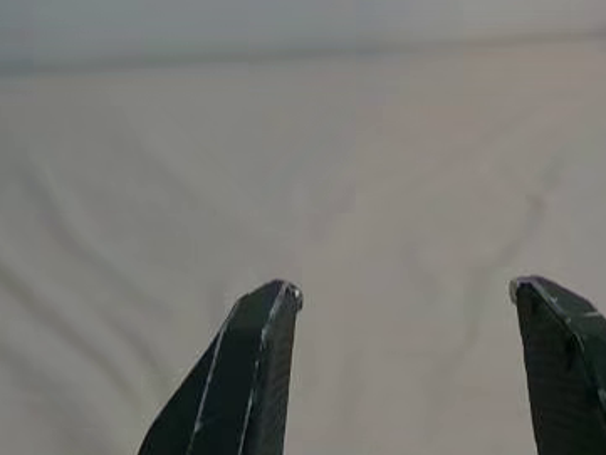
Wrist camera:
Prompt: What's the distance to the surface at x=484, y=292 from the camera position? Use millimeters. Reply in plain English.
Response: Somewhere near 587 millimeters.

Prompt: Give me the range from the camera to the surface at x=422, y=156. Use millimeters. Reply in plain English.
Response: Somewhere near 749 millimeters.

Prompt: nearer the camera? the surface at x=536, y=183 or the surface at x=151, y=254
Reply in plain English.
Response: The surface at x=151, y=254 is the nearer one.

